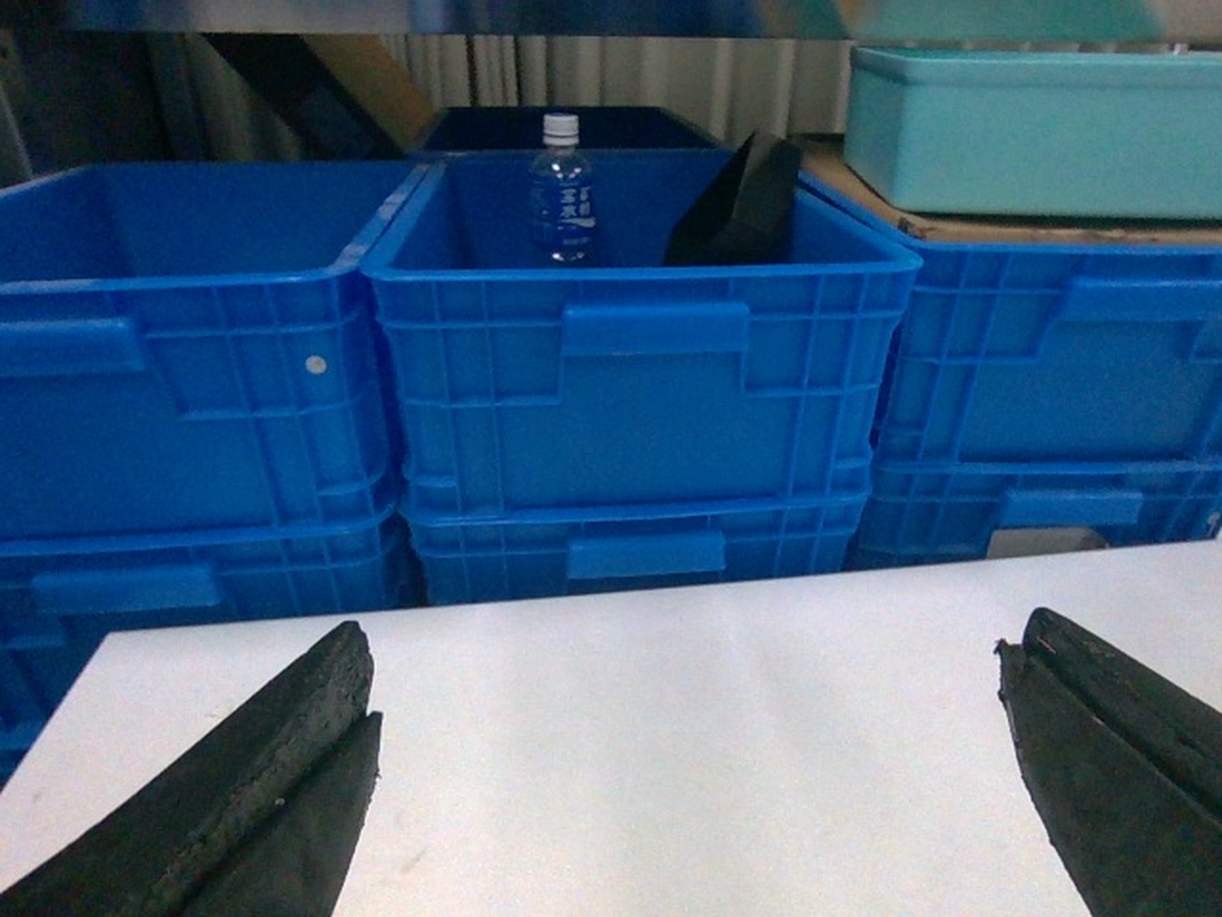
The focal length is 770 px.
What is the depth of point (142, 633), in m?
0.47
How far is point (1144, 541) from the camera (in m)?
0.60
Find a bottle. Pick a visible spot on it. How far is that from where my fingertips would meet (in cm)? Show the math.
Where the fingertips would meet: at (693, 648), depth: about 10.0 cm
Bottle: at (562, 191), depth: about 70.5 cm
Ahead = object depth - fingertip depth = 70.5 - 10.0 = 60.5 cm
Right of the fingertips: about -6.7 cm
Down from the fingertips: about -28.1 cm
Total distance = sqrt(ahead^2 + right^2 + down^2) = sqrt(60.5^2 + (-6.7)^2 + (-28.1)^2) = 67.0 cm
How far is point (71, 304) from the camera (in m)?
0.38
